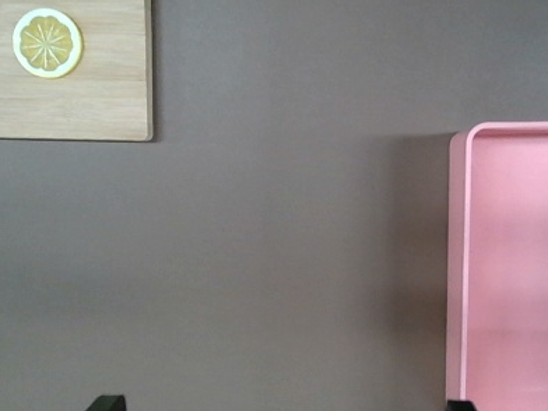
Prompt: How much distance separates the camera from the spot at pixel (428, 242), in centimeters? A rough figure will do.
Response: 50 cm

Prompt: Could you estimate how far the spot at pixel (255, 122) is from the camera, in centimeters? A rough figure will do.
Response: 50 cm

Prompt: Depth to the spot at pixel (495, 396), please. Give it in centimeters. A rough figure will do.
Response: 51 cm

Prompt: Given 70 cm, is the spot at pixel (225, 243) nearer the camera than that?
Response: yes

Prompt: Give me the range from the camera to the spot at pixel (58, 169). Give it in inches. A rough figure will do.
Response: 21 in

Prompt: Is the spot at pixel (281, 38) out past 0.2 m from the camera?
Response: yes

